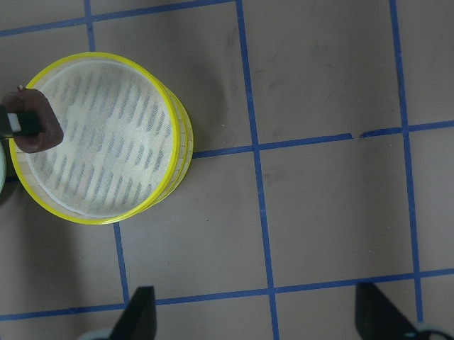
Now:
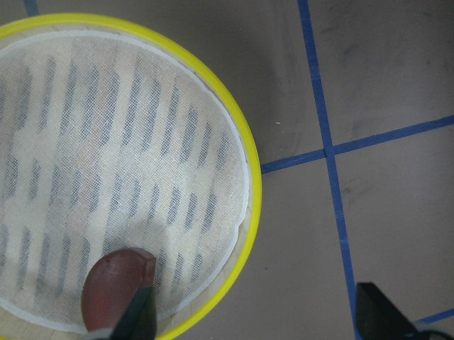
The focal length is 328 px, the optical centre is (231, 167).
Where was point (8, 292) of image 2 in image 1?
[50, 186]
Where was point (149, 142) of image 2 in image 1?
[131, 118]
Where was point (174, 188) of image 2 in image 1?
[141, 145]
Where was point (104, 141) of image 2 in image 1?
[109, 115]
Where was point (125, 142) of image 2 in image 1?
[119, 117]
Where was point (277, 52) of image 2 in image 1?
[226, 81]
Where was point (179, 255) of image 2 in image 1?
[139, 182]
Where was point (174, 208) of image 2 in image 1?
[140, 155]
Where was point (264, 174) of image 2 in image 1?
[211, 156]
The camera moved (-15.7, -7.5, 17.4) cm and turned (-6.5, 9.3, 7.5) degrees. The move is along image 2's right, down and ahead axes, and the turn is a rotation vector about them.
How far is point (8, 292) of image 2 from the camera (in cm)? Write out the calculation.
Match in image 1: (50, 186)
Lens distortion: small
Without the rotation = (50, 186) rotated by (6.5, -9.3, -7.5) degrees = (-24, 179)
Disparity in y = 179 − 292 = -113 px
Pixels from centre = 179 − 167 = 12 px
Depth = (focal length × move down − pixels from centre × move ahead) ÷ disparity = (328 × (-7.5) − 12 × 17.4) ÷ (-113) = (-2460 − 208.8) ÷ (-113) = -2668.8 ÷ (-113) = 23.6 cm
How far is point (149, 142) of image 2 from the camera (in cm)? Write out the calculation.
Match in image 1: (131, 118)
Lens distortion: small
Without the rotation = (131, 118) rotated by (6.5, -9.3, -7.5) degrees = (57, 93)
Disparity in x = 57 − 149 = -92 px
Pixels from centre = 57 − 231 = -174 px
Depth = (focal length × move right − pixels from centre × move ahead) ÷ disparity = (328 × (-15.7) − (-174) × 17.4) ÷ (-92) = (-5149.6 − (-3027.6)) ÷ (-92) = -2122 ÷ (-92) = 23.1 cm
